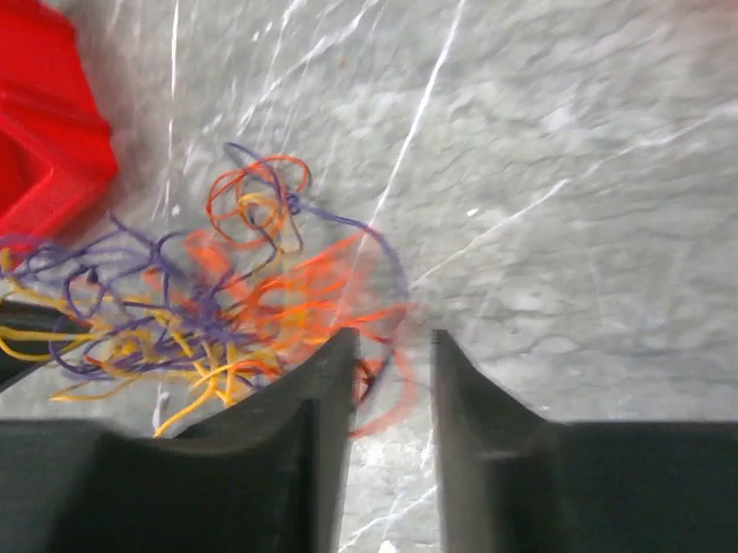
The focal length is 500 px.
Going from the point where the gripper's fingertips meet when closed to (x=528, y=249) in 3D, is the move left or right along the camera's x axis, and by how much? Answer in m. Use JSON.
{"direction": "right", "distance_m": 0.068}

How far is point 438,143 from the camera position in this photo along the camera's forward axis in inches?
9.97

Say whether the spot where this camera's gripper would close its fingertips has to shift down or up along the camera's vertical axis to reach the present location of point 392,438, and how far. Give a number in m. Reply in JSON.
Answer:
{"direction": "down", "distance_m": 0.067}

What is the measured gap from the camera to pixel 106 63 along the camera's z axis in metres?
0.38

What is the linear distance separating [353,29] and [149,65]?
0.532 ft

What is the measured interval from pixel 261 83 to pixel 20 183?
23.4 centimetres

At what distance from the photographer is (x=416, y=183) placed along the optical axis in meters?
0.26

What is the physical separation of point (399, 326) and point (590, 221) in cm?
10.8

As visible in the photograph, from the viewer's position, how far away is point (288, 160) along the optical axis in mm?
298

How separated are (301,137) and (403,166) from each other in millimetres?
69

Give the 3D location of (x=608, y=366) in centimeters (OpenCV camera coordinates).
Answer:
(10.6, 4.0, 21.3)

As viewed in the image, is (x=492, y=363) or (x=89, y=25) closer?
(x=492, y=363)

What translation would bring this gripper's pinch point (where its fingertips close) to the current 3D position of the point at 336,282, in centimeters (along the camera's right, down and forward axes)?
(-2.5, -1.5, 13.2)

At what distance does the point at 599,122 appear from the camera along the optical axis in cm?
21.7

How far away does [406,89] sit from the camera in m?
0.26

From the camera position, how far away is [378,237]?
0.27 metres

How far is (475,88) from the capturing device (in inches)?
9.63

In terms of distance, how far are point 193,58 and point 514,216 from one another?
0.786 feet

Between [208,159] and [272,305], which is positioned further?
[208,159]

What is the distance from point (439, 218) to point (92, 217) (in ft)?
0.88

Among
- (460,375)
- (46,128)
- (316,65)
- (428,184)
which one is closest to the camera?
(460,375)

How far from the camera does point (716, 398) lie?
193 millimetres

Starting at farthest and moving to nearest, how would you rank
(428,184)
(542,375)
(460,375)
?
(428,184)
(542,375)
(460,375)

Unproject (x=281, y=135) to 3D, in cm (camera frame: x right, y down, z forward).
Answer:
(-5.1, -8.4, 30.1)

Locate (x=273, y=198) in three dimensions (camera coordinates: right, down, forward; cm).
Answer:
(-5.6, -4.6, 30.2)

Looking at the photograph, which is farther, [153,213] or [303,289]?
[153,213]

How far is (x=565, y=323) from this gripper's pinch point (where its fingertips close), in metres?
0.11
